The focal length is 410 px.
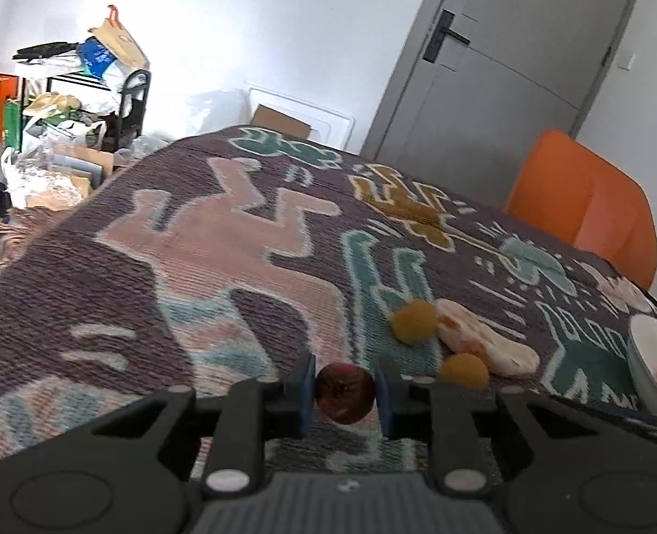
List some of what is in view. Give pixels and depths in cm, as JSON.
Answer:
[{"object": "patterned cloth", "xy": [222, 251], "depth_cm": 25.0}, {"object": "dark red fruit", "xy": [345, 394], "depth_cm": 12.7}, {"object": "white plate", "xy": [649, 338], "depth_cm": 32.2}]

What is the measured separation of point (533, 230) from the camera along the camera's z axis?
0.53 metres

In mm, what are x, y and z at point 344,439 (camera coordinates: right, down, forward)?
(7, 78, 172)

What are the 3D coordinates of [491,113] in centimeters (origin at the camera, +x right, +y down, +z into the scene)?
(70.0, -66.6, 156.2)

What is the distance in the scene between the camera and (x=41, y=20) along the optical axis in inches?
53.83

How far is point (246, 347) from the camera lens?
197 millimetres

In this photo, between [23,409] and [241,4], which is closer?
[23,409]

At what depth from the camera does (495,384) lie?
23.5 cm

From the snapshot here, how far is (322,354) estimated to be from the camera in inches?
8.39

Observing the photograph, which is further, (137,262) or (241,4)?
(241,4)

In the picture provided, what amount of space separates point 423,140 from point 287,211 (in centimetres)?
147.7

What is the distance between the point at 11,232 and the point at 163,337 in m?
0.15

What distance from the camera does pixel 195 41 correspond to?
147.2 cm

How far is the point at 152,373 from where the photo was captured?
0.540ft

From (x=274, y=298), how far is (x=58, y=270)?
12.6 centimetres

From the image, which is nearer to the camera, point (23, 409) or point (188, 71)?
point (23, 409)

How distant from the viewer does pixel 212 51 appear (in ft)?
4.91

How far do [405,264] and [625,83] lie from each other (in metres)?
1.69
